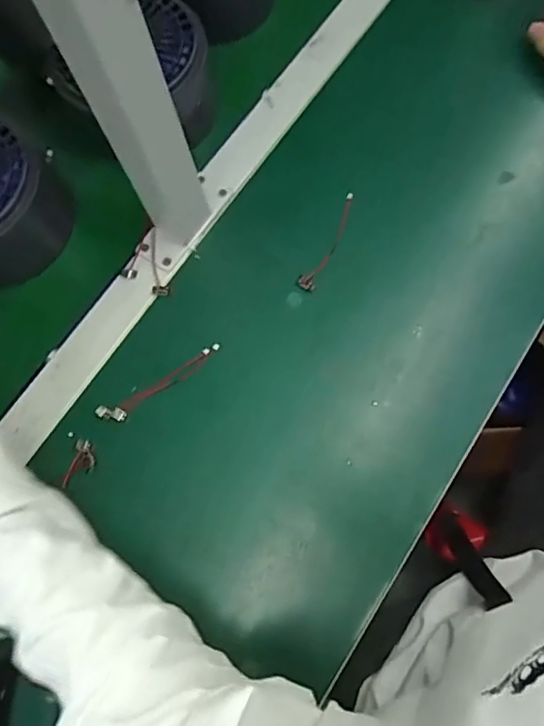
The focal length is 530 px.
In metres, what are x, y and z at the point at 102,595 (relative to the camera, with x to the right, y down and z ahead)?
(-0.107, 0.150, 0.342)

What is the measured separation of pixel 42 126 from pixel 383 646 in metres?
0.633

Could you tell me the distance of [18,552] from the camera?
0.336m

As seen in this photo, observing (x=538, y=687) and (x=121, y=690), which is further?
(x=121, y=690)

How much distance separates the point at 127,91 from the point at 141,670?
341 millimetres

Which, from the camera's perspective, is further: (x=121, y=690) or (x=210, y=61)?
(x=210, y=61)

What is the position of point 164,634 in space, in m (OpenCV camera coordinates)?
(-0.066, 0.173, 0.334)

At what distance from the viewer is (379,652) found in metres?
0.507

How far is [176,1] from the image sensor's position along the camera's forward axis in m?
0.493

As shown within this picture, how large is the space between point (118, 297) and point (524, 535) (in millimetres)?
507

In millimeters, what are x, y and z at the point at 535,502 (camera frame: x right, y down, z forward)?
(312, 165, 590)

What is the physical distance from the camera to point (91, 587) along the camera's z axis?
13.51 inches

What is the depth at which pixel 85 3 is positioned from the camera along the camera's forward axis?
0.274 m

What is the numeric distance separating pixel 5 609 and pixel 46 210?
1.131ft

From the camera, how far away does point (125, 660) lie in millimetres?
309

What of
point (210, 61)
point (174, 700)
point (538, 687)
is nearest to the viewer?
point (538, 687)

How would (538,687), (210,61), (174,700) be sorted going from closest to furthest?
(538,687) → (174,700) → (210,61)

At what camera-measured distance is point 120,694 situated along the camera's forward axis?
299 millimetres

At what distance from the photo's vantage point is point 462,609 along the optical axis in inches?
18.34

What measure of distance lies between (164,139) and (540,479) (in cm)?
53.6

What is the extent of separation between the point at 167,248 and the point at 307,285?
132 millimetres

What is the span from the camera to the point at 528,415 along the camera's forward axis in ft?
1.999
